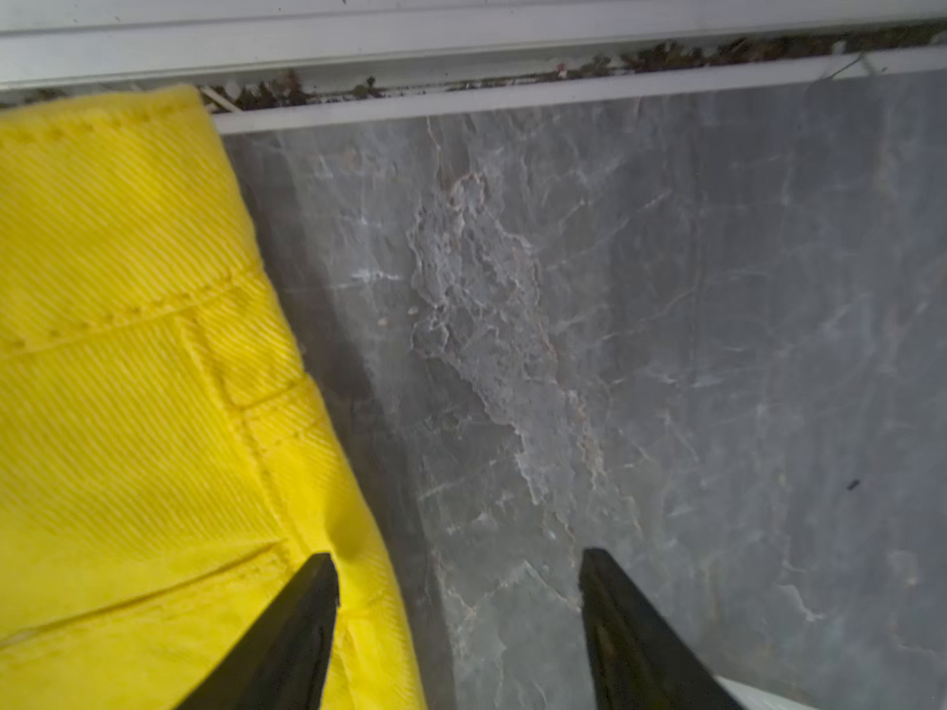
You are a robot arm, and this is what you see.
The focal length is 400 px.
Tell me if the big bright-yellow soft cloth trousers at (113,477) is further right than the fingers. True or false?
False.
